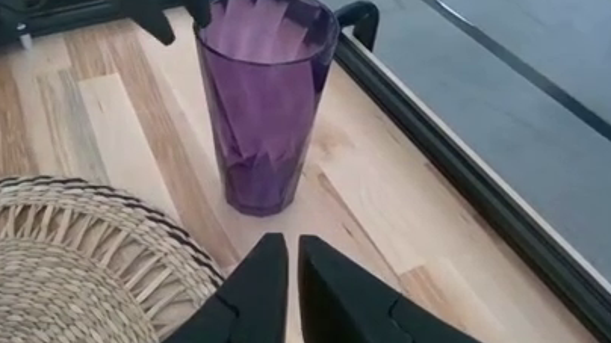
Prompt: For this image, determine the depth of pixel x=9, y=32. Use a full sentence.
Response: Pixel x=9, y=32 is at a depth of 49.9 centimeters.

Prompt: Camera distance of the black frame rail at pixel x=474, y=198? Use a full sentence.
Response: In this image, the depth of the black frame rail at pixel x=474, y=198 is roughly 41.3 centimeters.

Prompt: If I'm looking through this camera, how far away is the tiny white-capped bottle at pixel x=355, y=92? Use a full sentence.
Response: I can't tell, because I don't see any tiny white-capped bottle.

